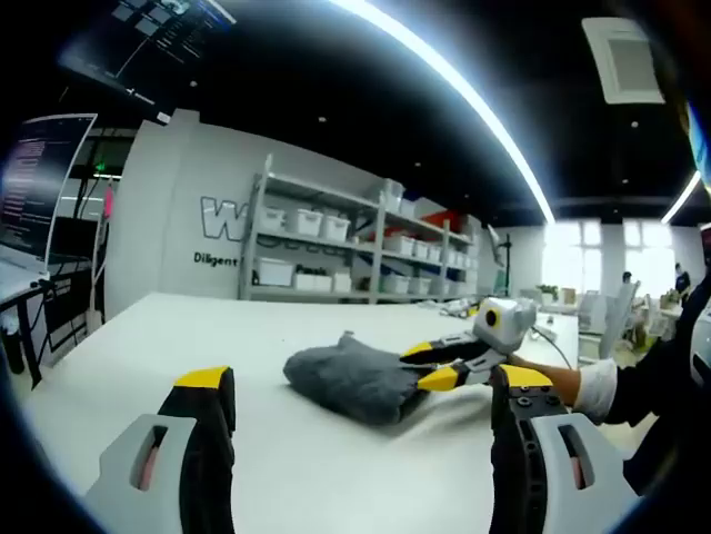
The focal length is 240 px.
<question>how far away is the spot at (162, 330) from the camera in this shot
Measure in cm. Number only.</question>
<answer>40.9</answer>
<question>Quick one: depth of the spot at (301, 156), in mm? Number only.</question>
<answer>3274</answer>
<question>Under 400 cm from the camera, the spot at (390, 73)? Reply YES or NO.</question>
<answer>YES</answer>
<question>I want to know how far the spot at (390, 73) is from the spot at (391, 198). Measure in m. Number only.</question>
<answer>1.680</answer>
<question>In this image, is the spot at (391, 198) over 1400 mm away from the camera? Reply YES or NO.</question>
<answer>YES</answer>
